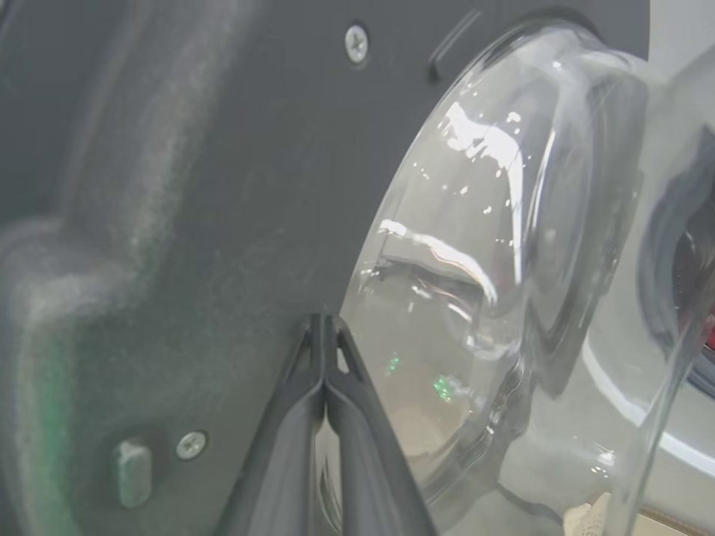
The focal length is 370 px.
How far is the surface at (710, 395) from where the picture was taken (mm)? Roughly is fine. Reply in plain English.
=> Somewhere near 402 mm.
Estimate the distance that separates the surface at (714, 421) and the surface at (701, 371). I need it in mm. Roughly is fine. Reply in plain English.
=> Best guess: 59 mm.
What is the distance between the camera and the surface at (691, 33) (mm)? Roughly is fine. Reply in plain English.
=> Roughly 327 mm from the viewpoint.
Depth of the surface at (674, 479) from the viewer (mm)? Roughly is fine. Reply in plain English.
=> I'd say 426 mm.
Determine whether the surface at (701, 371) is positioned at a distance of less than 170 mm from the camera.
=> no
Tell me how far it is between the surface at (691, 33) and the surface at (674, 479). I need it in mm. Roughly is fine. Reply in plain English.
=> About 463 mm.
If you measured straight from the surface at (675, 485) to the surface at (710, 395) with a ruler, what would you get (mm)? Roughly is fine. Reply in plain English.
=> Around 120 mm, point to point.
